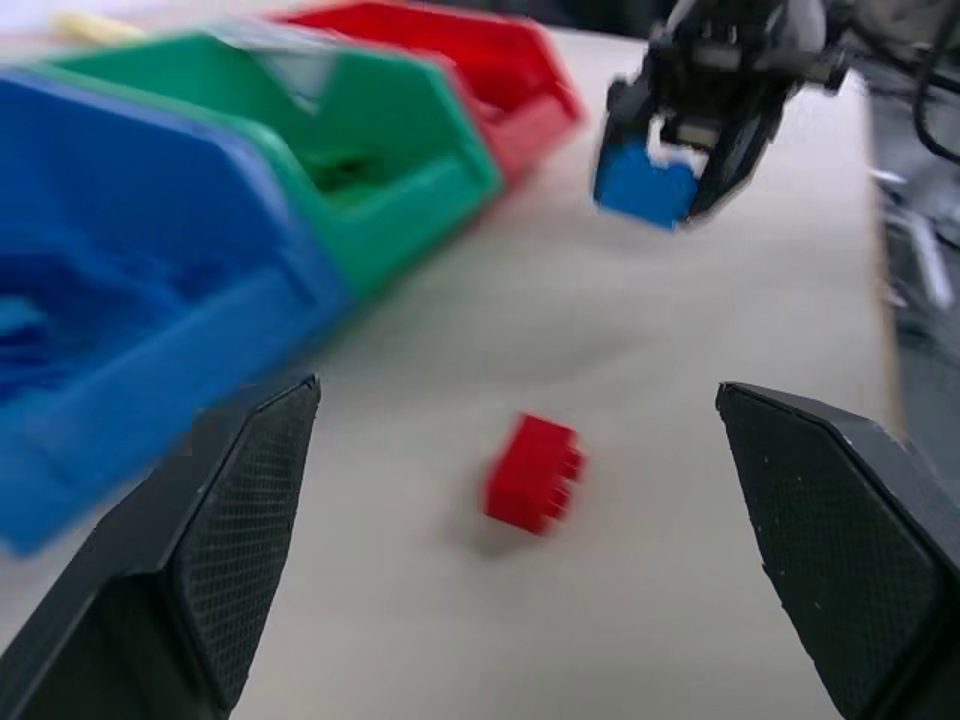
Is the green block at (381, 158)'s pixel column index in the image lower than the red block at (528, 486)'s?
yes
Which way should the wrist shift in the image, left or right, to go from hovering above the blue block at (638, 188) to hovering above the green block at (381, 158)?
left
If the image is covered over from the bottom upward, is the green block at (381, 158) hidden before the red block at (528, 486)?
no
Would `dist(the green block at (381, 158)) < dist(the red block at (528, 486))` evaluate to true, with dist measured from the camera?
no
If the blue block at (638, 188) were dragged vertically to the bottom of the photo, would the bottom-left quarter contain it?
no
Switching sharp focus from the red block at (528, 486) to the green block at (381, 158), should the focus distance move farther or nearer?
farther
